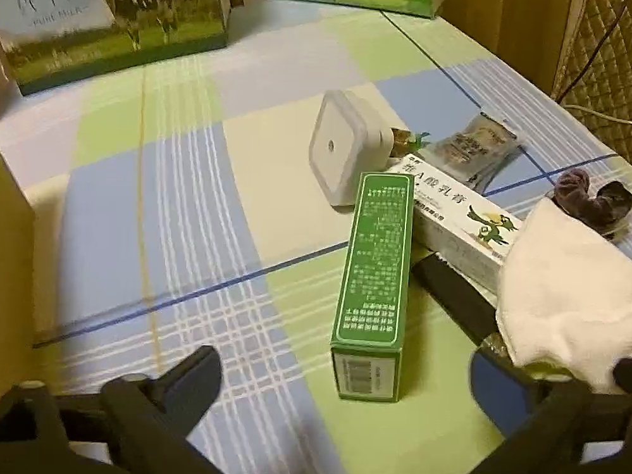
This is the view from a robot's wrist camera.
the green box near 367,335 measured width - 30 mm
the green box near 367,335 maximum length - 123 mm
the green box near 367,335 observed depth - 195 mm
measured depth of the cardboard box near 459,223 - 274 mm
